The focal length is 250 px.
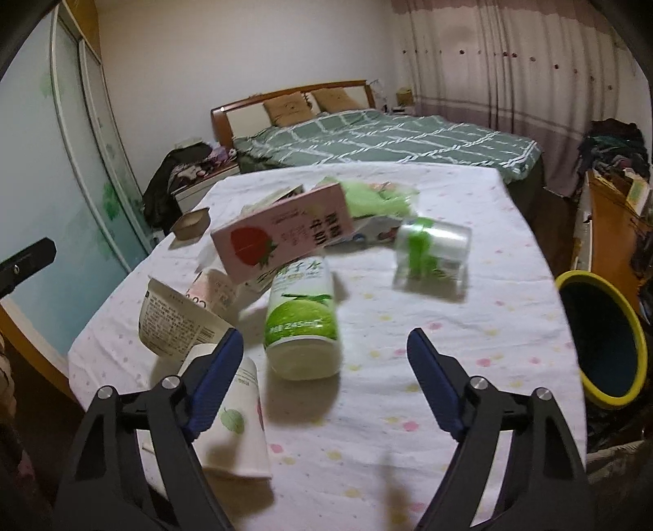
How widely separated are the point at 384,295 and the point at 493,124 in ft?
10.145

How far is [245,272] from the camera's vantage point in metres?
0.198

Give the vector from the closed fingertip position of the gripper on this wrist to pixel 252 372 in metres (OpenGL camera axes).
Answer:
(-0.050, -0.036, -0.029)

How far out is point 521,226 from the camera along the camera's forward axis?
27.5cm

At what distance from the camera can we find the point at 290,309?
0.166m

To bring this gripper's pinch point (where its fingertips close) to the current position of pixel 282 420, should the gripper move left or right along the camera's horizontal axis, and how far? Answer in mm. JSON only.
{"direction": "left", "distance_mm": 32}

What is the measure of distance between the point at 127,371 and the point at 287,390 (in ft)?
0.646

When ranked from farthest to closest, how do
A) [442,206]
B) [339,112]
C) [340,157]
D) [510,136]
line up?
[339,112] → [510,136] → [340,157] → [442,206]

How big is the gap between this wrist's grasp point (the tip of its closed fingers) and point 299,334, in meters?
0.026

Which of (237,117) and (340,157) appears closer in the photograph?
(340,157)

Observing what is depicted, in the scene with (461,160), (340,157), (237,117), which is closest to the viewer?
(461,160)

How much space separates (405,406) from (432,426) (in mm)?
26

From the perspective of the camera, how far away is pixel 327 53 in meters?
2.104

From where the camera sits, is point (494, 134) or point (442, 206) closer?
point (442, 206)

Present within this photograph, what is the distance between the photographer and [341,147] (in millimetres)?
1425

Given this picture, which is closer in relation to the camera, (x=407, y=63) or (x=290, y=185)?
(x=290, y=185)

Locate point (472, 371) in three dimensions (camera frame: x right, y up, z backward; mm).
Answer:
(115, -81, -157)

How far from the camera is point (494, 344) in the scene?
6.62 inches

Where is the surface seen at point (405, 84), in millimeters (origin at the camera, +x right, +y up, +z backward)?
(1137, 2538, -2676)

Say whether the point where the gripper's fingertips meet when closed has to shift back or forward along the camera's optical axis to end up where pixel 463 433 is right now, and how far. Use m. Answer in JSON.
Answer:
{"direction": "back", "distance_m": 0.081}

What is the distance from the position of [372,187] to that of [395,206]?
0.284 feet

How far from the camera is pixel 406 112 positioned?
2.855m

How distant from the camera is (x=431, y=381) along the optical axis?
7.4cm

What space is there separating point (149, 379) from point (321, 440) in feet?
0.600

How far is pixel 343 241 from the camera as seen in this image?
304 mm

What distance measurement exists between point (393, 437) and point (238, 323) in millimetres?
177

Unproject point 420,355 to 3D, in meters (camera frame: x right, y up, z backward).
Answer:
(0.037, -0.033, -0.086)
